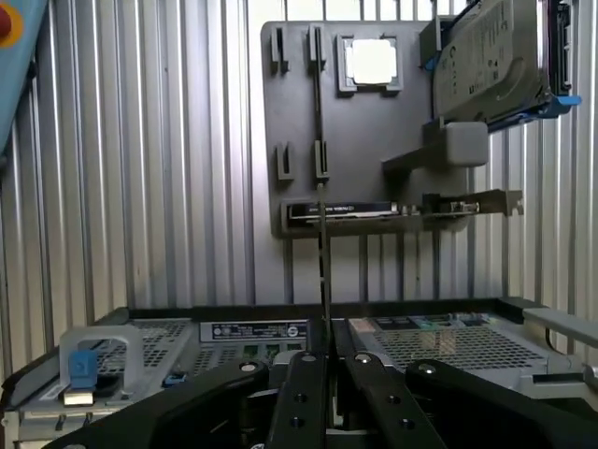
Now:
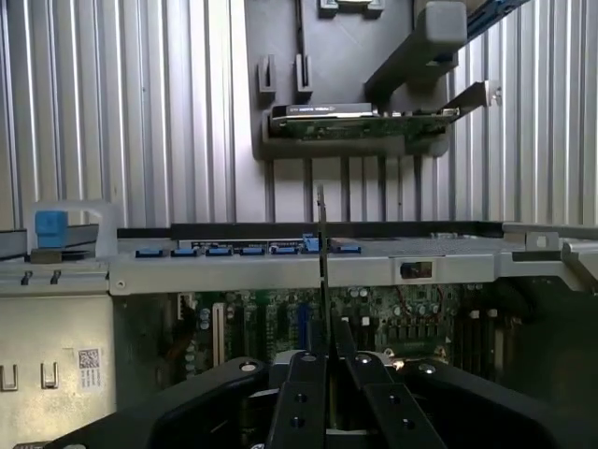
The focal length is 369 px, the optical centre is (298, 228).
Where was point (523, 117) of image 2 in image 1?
[545, 187]
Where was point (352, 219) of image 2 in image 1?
[370, 296]
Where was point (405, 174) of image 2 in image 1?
[424, 249]
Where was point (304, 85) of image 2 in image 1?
[322, 171]
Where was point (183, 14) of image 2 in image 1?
[203, 98]
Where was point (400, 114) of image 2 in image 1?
[419, 212]
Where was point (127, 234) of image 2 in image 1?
[150, 315]
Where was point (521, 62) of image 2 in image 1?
[544, 131]
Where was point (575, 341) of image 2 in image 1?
out of view
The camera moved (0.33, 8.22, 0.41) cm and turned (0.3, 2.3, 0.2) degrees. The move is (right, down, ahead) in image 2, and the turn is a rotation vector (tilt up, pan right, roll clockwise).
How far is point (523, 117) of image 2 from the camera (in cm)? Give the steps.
Match in image 1: (545, 187)
Lens distortion: small
Without the rotation = (545, 187) rotated by (-0.3, -2.3, -0.2) degrees = (524, 189)
Disparity in y = 189 - 117 = 72 px
Pixels from centre = 189 - 228 = -39 px
Depth = (focal length * move down - pixels from centre * move ahead) / disparity = (369 * 8.22 - (-39) * 0.41) / 72 = (3033.18 - (-15.99)) / 72 = 3049.17 / 72 = 42.3 cm
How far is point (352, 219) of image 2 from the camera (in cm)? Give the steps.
Match in image 1: (370, 296)
Lens distortion: small
Without the rotation = (370, 296) rotated by (-0.3, -2.3, -0.2) degrees = (355, 297)
Disparity in y = 297 - 219 = 78 px
Pixels from centre = 297 - 228 = 69 px
Depth = (focal length * move down - pixels from centre * move ahead) / disparity = (369 * 8.22 - 69 * 0.41) / 78 = (3033.18 - 28.29) / 78 = 3004.89 / 78 = 38.5 cm
